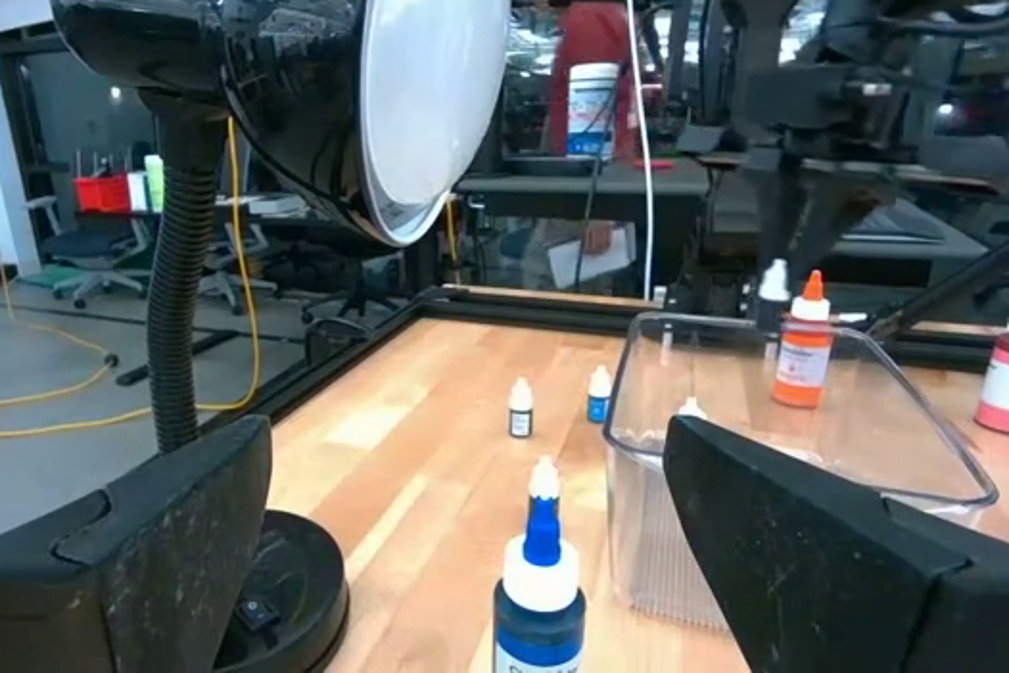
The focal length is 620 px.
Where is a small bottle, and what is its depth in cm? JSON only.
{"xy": [538, 595], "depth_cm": 21.5}
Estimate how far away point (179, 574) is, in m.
0.07
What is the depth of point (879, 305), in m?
0.77
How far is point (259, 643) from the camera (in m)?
0.28
